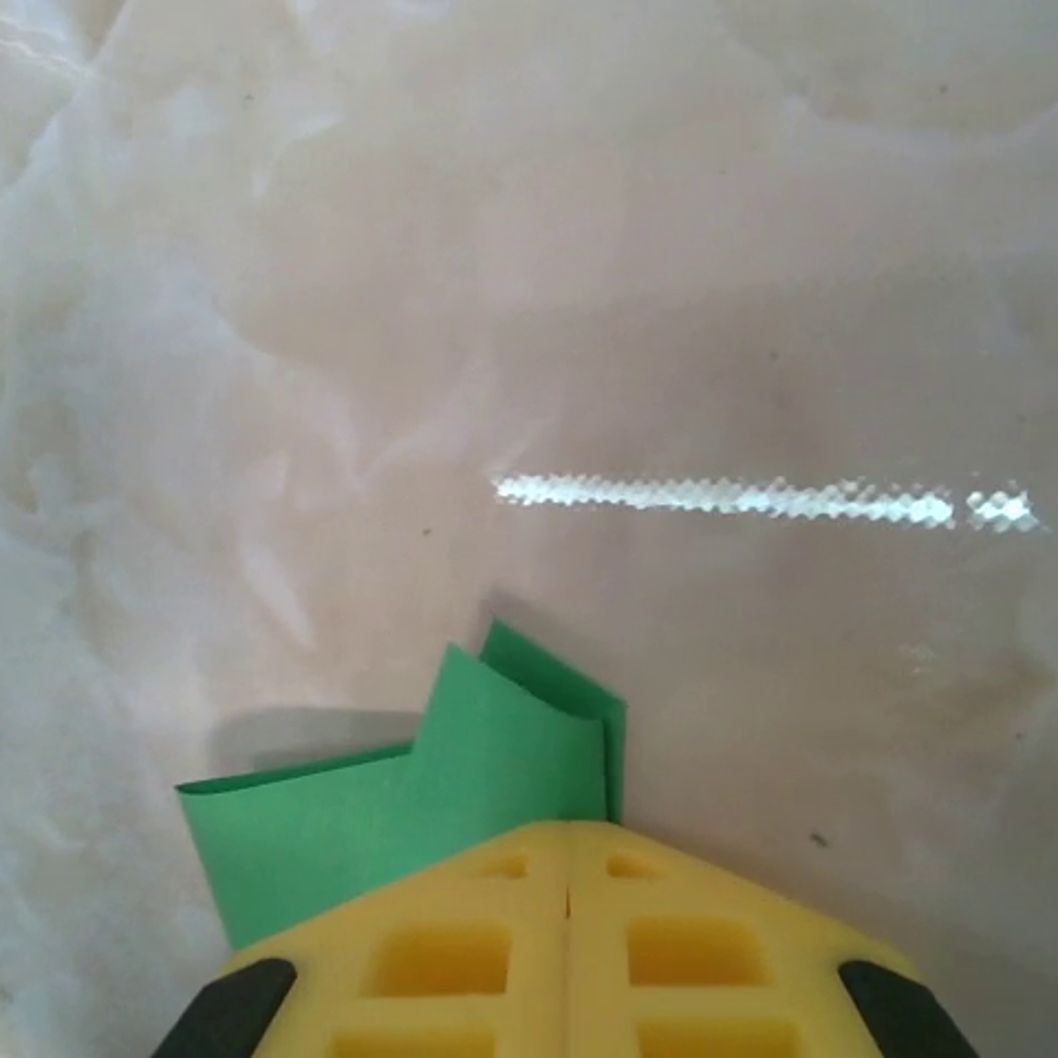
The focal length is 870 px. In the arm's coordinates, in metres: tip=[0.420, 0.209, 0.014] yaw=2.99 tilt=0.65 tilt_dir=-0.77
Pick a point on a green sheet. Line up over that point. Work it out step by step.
Green sheet: pixel (519, 743)
Where the gripper would land: (597, 847)
Error right in the picture ≈ -0.007 m
Error up in the picture ≈ 0.012 m
Picture right, in the arm's axes = (cos(yaw), sin(yaw)) = (cos(2.99), sin(2.99)) = (-0.989, 0.151)
Picture up, in the arm's axes = (-sin(yaw), cos(yaw)) = (-0.151, -0.989)
Move = error right × picture right + error up × picture up = -0.007 × (-0.989, 0.151) + 0.012 × (-0.151, -0.989) = (0.005, -0.013) m
Goal = tip + move = (0.420, 0.209) + (0.005, -0.013) = (0.425, 0.196) m
Length of the move = √(0.005² + (-0.013)²) = 0.014 m
Already lined up (within 0.02 m)? 0.014 < 0.02, so yes
